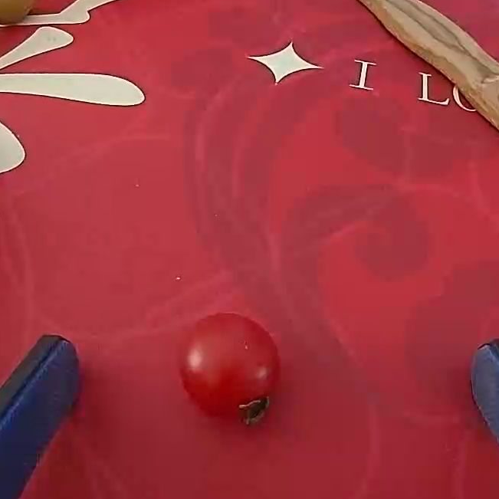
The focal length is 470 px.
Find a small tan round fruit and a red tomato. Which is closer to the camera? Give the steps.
Small tan round fruit: at (7, 4), depth ≈ 19.9 cm
Red tomato: at (228, 357), depth ≈ 9.9 cm
Comparison: 9.9 < 19.9
Closer: red tomato
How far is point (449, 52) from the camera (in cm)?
18.1
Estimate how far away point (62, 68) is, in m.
0.186
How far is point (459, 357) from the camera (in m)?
0.114
